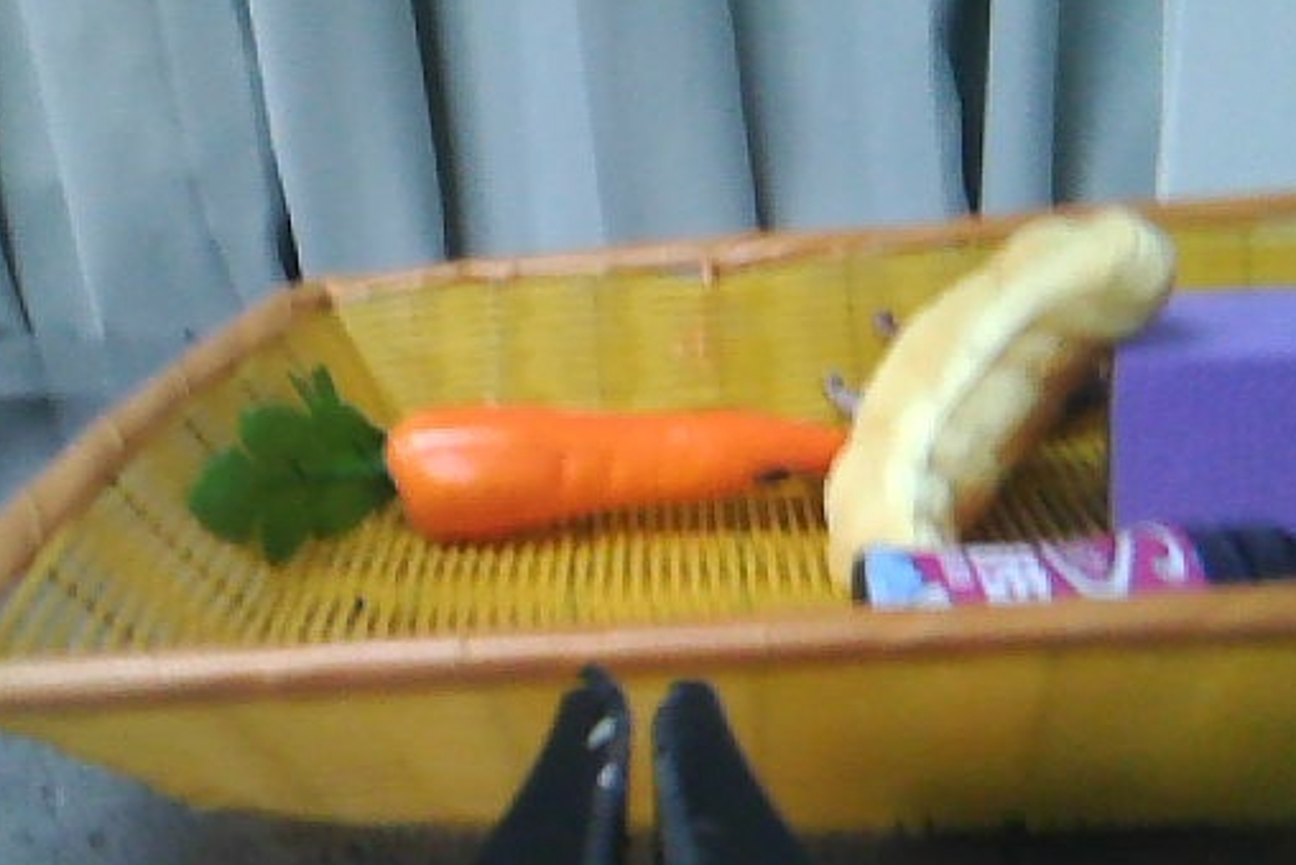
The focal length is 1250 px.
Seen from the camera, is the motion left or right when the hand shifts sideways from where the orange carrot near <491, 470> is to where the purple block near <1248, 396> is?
right

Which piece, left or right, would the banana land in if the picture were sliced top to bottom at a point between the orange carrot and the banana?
right

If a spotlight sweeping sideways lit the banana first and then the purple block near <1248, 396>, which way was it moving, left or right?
right

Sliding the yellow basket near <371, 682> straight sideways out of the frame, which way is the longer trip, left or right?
right

